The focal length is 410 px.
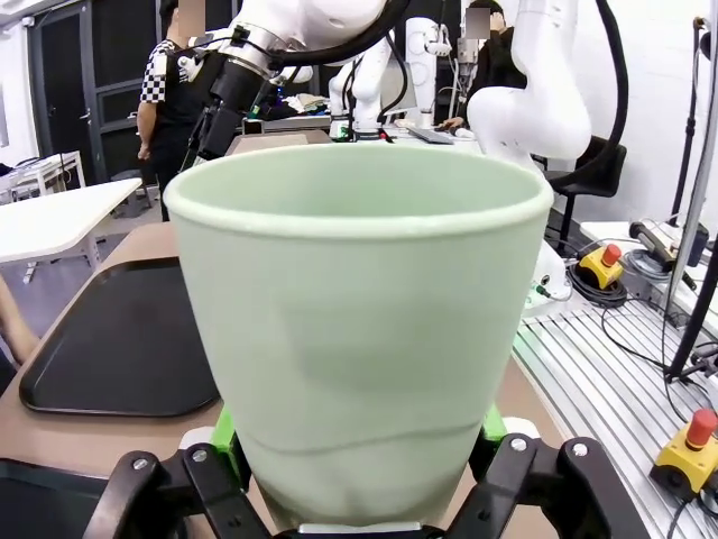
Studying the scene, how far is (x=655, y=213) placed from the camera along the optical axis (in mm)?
2291

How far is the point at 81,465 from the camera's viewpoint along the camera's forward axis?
0.904 ft

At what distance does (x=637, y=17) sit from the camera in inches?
78.88

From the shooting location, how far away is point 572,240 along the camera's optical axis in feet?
8.810

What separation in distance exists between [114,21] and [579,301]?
5.067 metres

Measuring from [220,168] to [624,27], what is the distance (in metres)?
3.459

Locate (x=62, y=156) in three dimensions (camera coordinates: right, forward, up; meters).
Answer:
(-2.833, 3.040, 1.148)

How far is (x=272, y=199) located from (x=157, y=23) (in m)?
4.931

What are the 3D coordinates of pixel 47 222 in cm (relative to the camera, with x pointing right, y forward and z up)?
(-86.8, 89.4, 15.0)

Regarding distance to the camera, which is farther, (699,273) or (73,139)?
(73,139)

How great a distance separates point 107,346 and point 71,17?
514.7 cm

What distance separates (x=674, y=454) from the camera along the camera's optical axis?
0.354 metres

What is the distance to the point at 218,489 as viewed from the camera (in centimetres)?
8.2

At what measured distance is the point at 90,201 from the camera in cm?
103.5

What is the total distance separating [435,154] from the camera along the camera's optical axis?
0.114 meters

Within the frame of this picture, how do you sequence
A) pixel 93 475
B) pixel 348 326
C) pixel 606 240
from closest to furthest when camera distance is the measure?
pixel 348 326 < pixel 93 475 < pixel 606 240

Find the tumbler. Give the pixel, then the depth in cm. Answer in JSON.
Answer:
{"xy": [357, 325], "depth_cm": 6.1}
